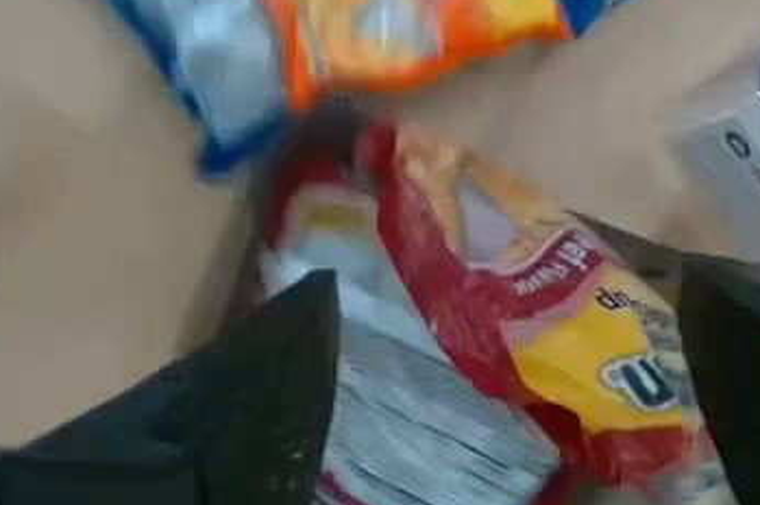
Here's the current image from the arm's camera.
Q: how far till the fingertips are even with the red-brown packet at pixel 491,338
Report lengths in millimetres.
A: 82 mm
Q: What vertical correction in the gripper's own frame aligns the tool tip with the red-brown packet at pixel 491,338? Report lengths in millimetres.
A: 58 mm down
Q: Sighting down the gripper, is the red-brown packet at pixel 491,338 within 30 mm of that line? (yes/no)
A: no
